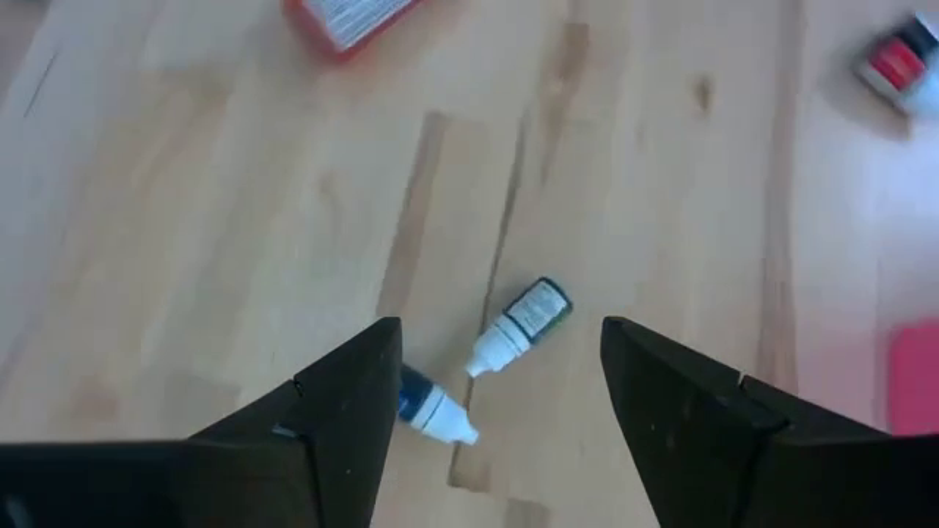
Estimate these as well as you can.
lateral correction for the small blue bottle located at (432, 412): left
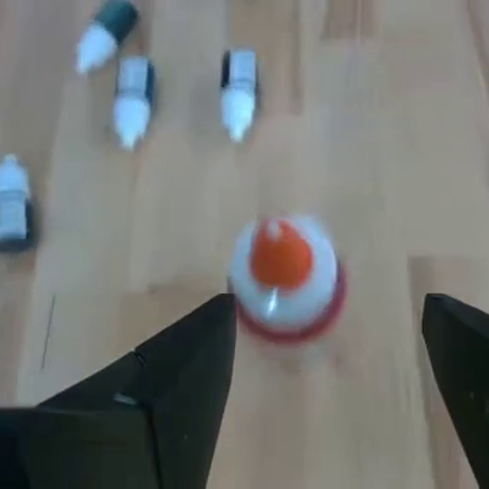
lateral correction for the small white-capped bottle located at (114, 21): left
